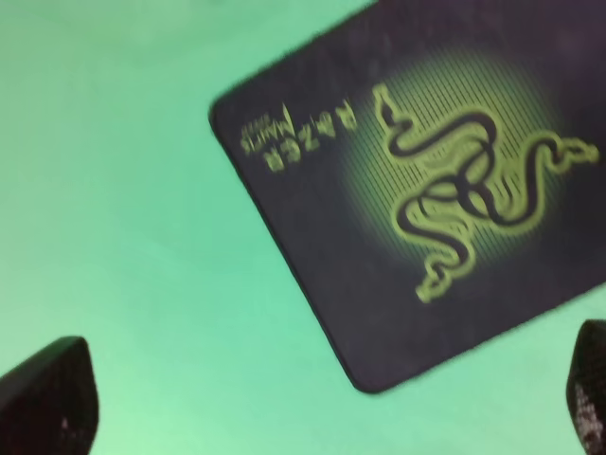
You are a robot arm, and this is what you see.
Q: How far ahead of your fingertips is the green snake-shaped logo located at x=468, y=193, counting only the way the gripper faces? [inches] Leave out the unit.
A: 10.6
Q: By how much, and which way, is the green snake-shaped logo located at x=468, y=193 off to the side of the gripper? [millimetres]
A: 108 to the right
